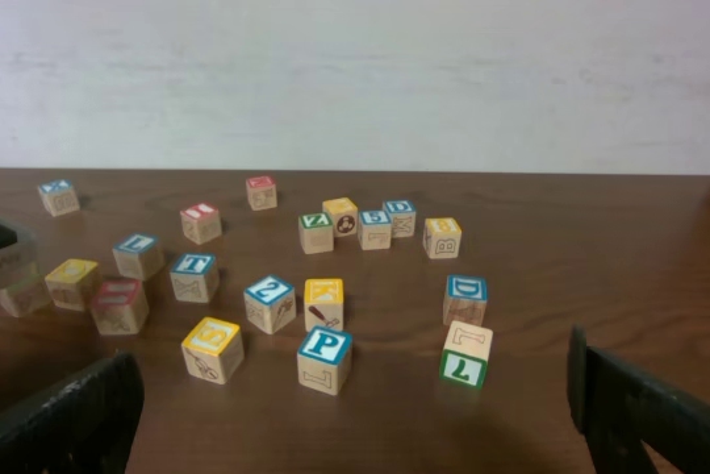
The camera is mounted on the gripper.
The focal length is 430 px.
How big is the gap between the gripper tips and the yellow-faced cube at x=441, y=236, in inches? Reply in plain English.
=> Something like 13.6 in.
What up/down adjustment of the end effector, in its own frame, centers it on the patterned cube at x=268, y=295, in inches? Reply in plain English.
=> The gripper should go 4.4 in down.
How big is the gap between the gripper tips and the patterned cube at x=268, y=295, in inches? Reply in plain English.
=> Something like 9.8 in.
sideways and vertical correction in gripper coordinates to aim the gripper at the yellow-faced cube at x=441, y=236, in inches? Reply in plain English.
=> Shift 3.5 in right and 4.2 in down.
